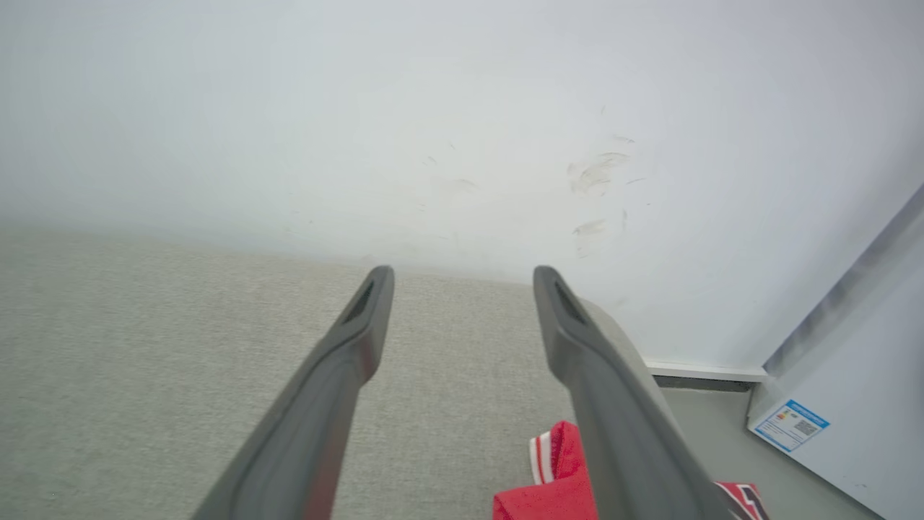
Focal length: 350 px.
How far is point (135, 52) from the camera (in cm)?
42.3
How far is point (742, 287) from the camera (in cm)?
63.7
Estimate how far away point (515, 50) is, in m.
0.429
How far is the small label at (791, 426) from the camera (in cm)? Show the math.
Actual span ≈ 8.2 cm
Edge pixels: (778, 409), (804, 442)
Apparent span = √((804 − 778)² + (442 − 409)²) = 42 px
Distance = focal length × actual span / apparent span = 350 × 8.2 / 42 = 68.3 cm
